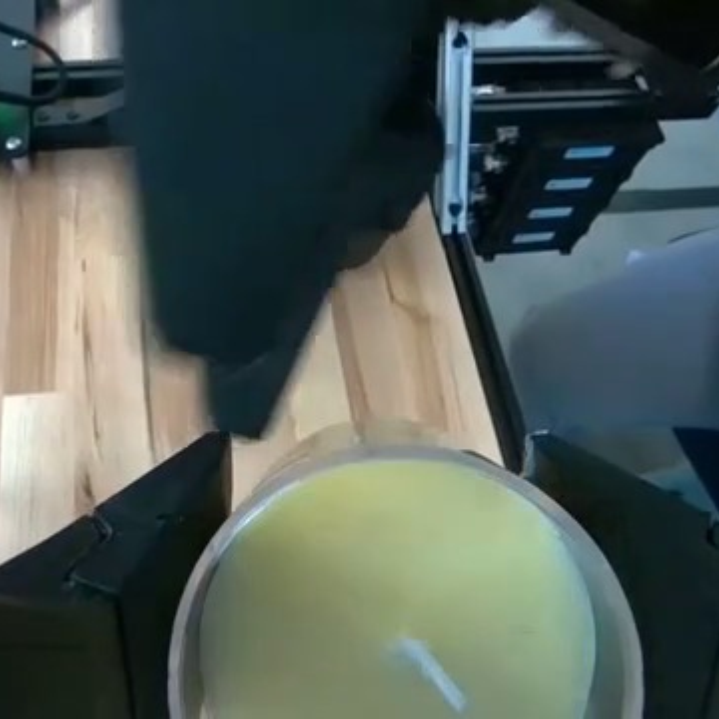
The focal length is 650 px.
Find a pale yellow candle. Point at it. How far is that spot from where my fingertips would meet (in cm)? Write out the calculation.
Where the fingertips would meet: pixel (379, 477), depth: about 11.0 cm
Pale yellow candle: pixel (398, 608), depth: about 6.9 cm
Ahead = object depth - fingertip depth = 6.9 - 11.0 = -4.1 cm
Right of the fingertips: about -0.2 cm
Down from the fingertips: about 0.7 cm
Total distance = sqrt(ahead^2 + right^2 + down^2) = sqrt((-4.1)^2 + (-0.2)^2 + 0.7^2) = 4.2 cm
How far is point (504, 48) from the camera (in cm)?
58.1
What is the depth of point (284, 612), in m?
0.070
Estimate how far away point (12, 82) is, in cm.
49.1
